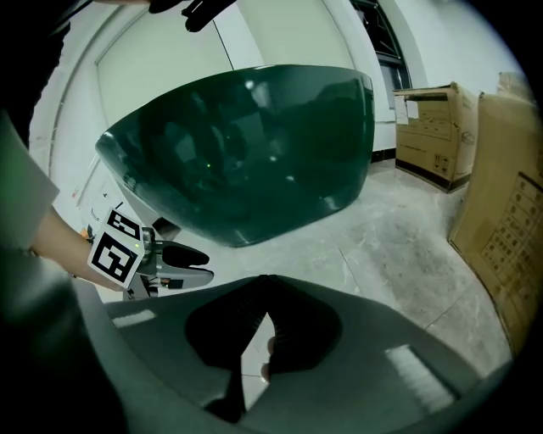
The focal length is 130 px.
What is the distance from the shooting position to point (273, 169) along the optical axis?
333mm

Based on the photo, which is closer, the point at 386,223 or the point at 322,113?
the point at 322,113

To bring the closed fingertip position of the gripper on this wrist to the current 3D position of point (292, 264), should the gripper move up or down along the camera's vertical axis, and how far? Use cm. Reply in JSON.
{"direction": "down", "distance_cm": 10.9}

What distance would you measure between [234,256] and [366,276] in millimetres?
469

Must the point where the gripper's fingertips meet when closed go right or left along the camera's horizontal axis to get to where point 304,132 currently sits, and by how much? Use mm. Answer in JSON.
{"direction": "right", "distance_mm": 92}

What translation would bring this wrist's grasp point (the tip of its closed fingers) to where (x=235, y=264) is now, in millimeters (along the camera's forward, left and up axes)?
(366, 132, -141)

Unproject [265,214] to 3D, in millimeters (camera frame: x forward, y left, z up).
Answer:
(426, 20, -1)

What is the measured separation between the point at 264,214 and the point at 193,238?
1.899ft

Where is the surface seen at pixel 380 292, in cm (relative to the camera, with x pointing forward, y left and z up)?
(23.1, -27.2, -19.5)

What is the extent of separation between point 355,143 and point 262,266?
1.708 feet

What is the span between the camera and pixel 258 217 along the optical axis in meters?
0.427

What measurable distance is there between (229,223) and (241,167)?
19.4 centimetres

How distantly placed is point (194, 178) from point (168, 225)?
1228 millimetres

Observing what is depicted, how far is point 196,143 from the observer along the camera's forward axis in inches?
9.90

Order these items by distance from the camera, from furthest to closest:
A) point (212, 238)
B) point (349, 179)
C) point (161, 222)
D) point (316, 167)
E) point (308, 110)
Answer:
point (161, 222), point (212, 238), point (349, 179), point (316, 167), point (308, 110)

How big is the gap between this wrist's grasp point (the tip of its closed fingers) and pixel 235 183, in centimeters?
28.0

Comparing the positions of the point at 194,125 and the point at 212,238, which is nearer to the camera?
the point at 194,125

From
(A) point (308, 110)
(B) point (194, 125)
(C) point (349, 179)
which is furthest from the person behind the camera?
(C) point (349, 179)

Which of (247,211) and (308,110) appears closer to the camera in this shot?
(308,110)

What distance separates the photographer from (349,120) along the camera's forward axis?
29.2 cm

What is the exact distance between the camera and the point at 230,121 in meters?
0.244

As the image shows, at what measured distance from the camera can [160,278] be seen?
0.141 m

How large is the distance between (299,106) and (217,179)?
0.274 m

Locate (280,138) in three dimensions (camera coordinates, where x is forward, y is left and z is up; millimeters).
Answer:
(290, -23, 188)

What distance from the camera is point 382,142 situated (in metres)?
0.755

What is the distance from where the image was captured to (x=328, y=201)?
18.19 inches

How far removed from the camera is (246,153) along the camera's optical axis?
0.964 feet
